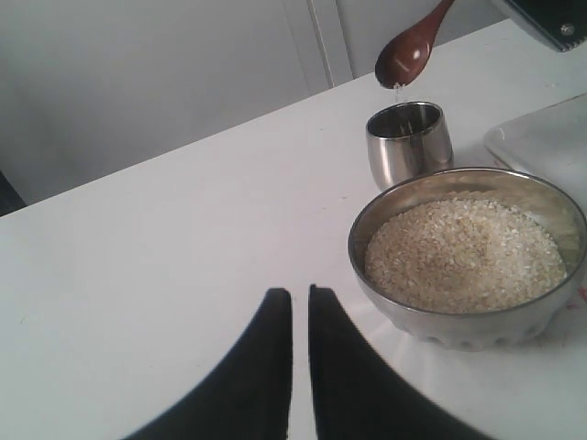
Operator: Relative to the camera, is the spot at pixel x=160, y=53 farther off than the spot at pixel x=442, y=187? Yes or no?
Robot: yes
Operator: In this picture, how far from the camera is the spot at pixel x=481, y=79, in centimeters? Number only.
Robot: 65.5
Operator: Please report the distance between the lens and the spot at pixel x=570, y=122. Report lengths in centimeters. Number only.
Robot: 51.6
Operator: depth from camera for the spot at pixel x=76, y=162
Report lengths in centimeters. Number only.
Robot: 102.3
Operator: How far does the camera sit from the spot at pixel x=460, y=136, in centimeters? Number only.
Robot: 56.1
Operator: Tell me how far into the scene the spot at pixel x=515, y=409 sits, measured from the camera. Report lengths in centimeters. Number only.
Robot: 33.9
